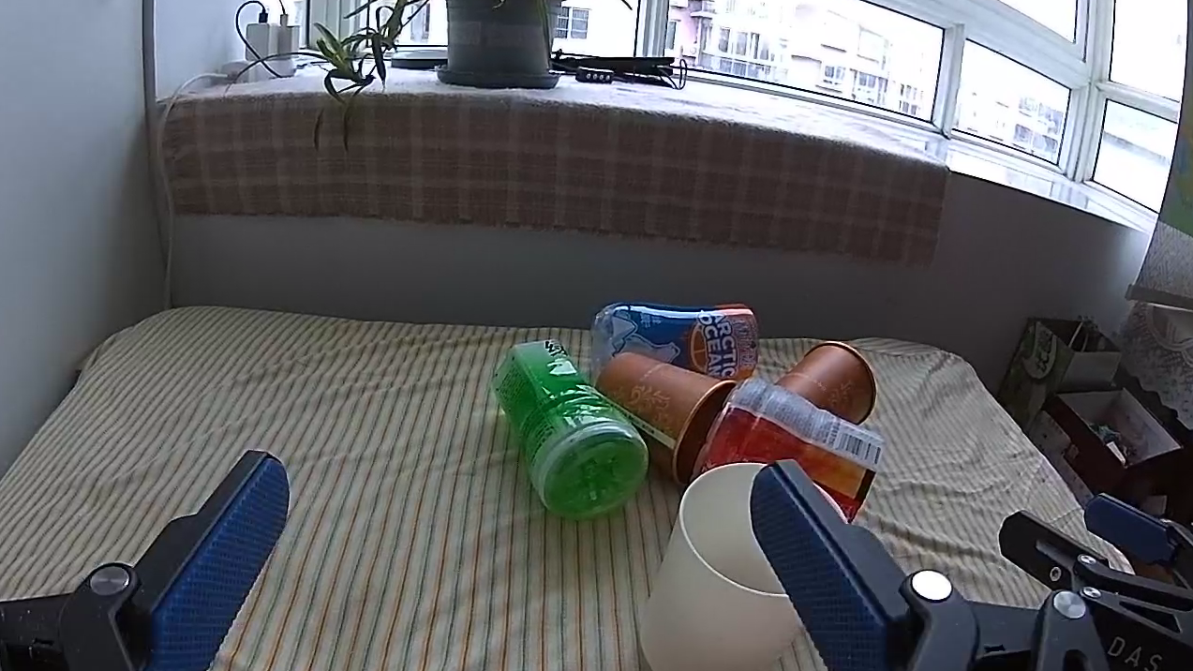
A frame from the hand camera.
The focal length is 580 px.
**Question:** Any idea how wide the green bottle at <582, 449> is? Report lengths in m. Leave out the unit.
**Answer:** 0.058

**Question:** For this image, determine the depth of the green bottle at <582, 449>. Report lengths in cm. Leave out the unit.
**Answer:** 29.2

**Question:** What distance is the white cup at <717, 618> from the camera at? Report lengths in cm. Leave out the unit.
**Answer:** 18.2

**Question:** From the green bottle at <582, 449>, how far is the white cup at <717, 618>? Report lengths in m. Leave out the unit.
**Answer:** 0.124

